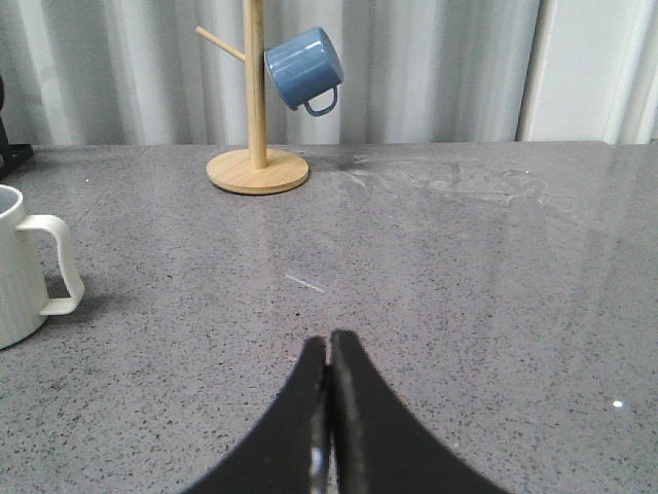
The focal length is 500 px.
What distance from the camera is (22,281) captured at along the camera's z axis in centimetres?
33.9

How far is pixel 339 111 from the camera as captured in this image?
2.424 ft

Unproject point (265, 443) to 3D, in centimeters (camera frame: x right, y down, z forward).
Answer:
(-1.0, 3.0, 7.3)

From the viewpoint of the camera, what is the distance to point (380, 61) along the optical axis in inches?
28.10

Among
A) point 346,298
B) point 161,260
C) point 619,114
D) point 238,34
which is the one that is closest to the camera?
point 346,298

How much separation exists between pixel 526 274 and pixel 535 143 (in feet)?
1.253

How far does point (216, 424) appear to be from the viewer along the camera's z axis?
0.290 m

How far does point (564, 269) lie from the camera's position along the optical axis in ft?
1.441

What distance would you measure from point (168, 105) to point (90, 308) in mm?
418

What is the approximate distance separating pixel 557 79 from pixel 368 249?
0.439 metres

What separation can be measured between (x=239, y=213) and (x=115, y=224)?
0.401ft

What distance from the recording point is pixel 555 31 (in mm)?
679

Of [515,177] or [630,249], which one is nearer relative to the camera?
[630,249]

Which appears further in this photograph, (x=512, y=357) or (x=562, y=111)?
(x=562, y=111)

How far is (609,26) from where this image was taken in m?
0.677

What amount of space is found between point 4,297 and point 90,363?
7.0 cm

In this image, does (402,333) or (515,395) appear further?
(402,333)

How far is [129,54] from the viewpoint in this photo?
0.687 meters

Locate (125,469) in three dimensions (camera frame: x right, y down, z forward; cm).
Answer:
(-10.8, 12.1, 26.4)

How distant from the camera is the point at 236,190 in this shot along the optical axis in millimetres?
573

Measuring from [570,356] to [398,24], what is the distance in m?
0.513

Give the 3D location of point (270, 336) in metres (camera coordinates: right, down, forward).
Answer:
(-0.044, 0.071, 0.358)

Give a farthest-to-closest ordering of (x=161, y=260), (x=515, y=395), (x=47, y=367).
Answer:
1. (x=161, y=260)
2. (x=47, y=367)
3. (x=515, y=395)
